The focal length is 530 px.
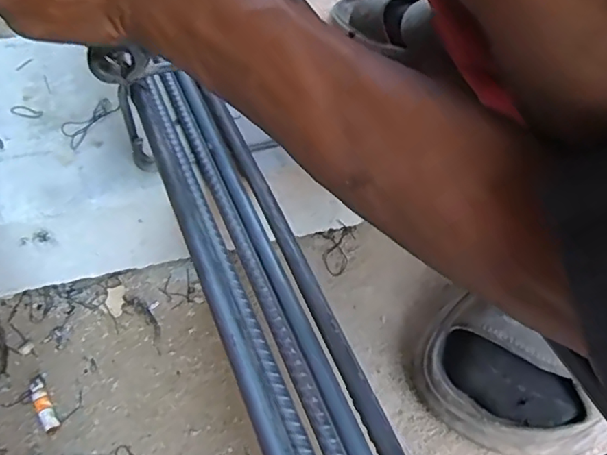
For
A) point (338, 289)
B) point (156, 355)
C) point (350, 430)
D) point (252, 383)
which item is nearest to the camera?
point (252, 383)

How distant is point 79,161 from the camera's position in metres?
0.342

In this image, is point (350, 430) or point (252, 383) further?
point (350, 430)

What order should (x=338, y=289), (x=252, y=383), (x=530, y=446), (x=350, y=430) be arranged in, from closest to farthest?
(x=252, y=383), (x=350, y=430), (x=530, y=446), (x=338, y=289)

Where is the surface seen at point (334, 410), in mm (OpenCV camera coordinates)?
(14, 80, 233)

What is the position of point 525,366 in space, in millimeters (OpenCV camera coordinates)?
(131, 82, 314)

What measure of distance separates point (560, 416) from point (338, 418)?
0.154m

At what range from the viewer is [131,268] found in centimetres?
37.9

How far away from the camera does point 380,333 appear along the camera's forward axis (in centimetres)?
36.6

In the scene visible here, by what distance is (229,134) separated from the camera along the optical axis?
33.3cm

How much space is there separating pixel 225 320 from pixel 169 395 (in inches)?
6.06

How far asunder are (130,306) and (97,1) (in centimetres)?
21.3

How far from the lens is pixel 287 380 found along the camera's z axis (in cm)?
24.3

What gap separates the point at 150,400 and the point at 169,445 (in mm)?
31

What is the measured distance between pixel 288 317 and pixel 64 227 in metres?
0.163

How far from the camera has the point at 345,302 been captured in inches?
14.97

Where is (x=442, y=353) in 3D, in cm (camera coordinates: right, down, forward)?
(8.7, 7.9, 33.1)

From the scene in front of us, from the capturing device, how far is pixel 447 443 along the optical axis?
12.56 inches

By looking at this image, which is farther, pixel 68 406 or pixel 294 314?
pixel 68 406

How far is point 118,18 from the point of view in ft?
0.722

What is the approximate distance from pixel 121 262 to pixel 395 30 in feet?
1.211

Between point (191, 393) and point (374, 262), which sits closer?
point (191, 393)

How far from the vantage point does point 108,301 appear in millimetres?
368
